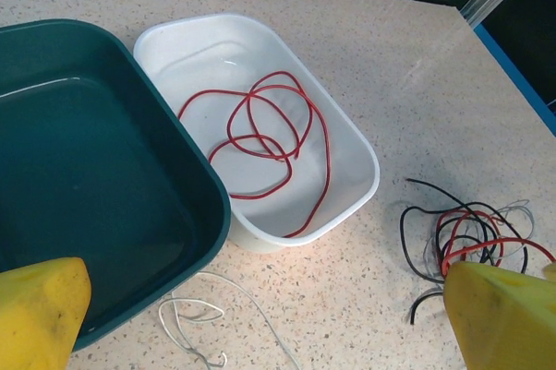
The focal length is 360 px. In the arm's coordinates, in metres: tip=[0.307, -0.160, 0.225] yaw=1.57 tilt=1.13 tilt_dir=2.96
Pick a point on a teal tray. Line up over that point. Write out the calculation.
Teal tray: pixel (85, 167)
Going straight down, the gripper lands at: (161, 359)
Offset right in the picture ~ -0.089 m
Offset up in the picture ~ 0.138 m
Picture right, in the arm's axes = (cos(yaw), sin(yaw)) = (cos(1.57), sin(1.57)) = (0.001, 1.000)
Picture up, in the arm's axes = (-sin(yaw), cos(yaw)) = (-1.000, 0.001)
Move = offset right * picture right + offset up * picture up = -0.089 * (0.001, 1.000) + 0.138 * (-1.000, 0.001) = (-0.138, -0.089) m
Goal = tip + move = (0.307, -0.160) + (-0.138, -0.089) = (0.169, -0.249) m
Distance to move = sqrt((-0.138)**2 + (-0.089)**2) = 0.164 m
Lined up before moving (within 0.02 m)? 0.164 >= 0.02, so no
